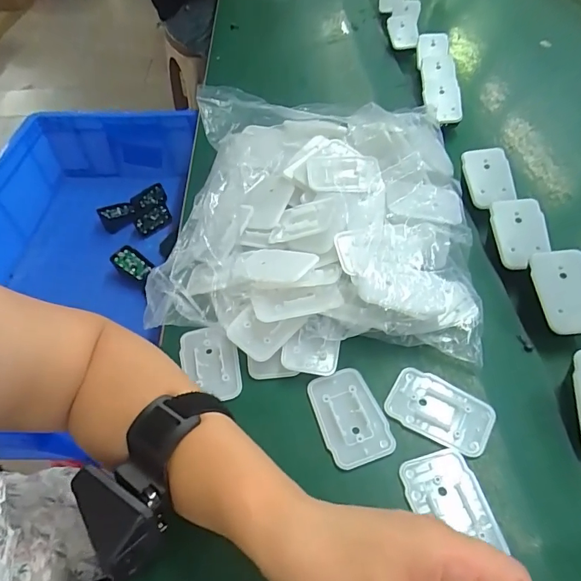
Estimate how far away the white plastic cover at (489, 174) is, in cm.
43.3
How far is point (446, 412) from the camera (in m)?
0.303
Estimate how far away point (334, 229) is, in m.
0.346
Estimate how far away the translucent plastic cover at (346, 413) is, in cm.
30.7
